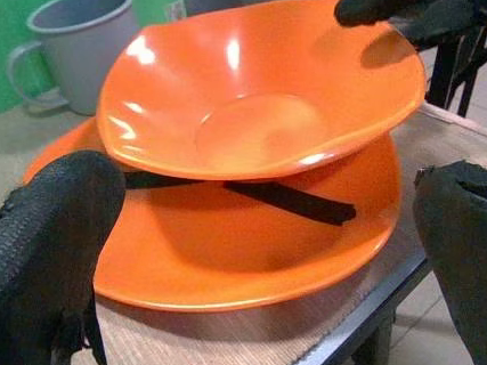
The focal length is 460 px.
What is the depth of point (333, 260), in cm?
21.9
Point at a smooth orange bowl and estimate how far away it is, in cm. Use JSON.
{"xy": [260, 90], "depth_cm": 33.7}
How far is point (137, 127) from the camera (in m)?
0.28
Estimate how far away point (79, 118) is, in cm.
38.3
